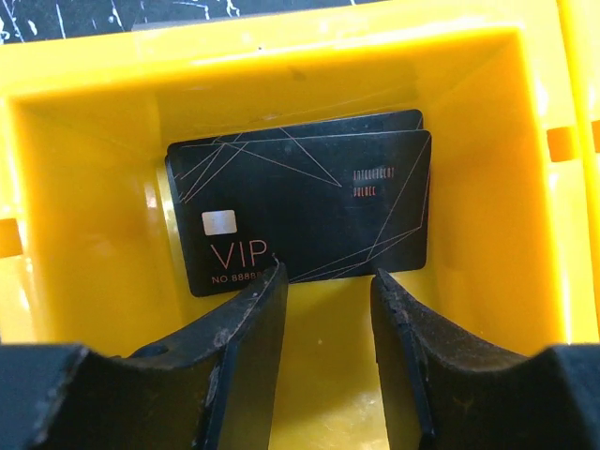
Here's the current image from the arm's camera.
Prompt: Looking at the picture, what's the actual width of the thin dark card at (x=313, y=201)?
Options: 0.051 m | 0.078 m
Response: 0.051 m

